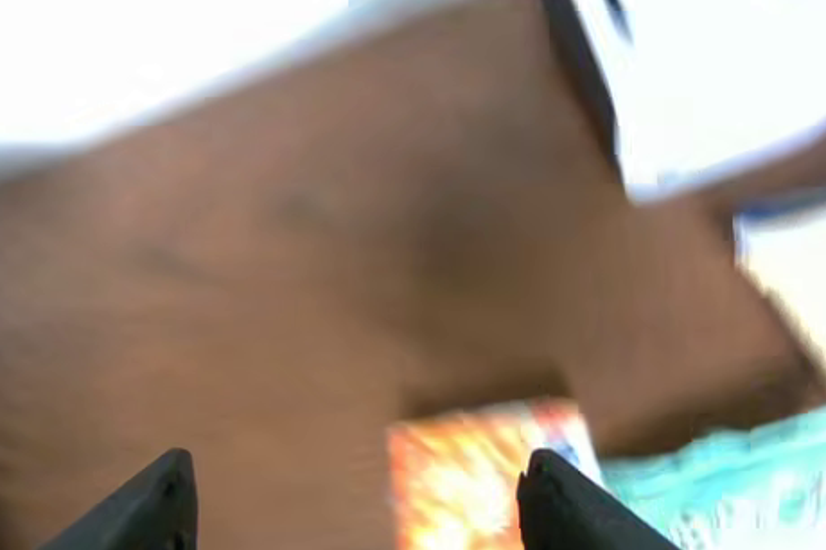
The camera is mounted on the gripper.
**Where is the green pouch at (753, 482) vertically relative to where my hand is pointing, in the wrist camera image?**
7.6 cm down

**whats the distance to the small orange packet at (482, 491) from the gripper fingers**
14.5 cm

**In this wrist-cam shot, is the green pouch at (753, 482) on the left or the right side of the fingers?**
right

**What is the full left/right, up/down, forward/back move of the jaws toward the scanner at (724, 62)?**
13.6 cm to the right; 5.0 cm up; 15.3 cm forward

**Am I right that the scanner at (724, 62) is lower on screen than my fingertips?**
no

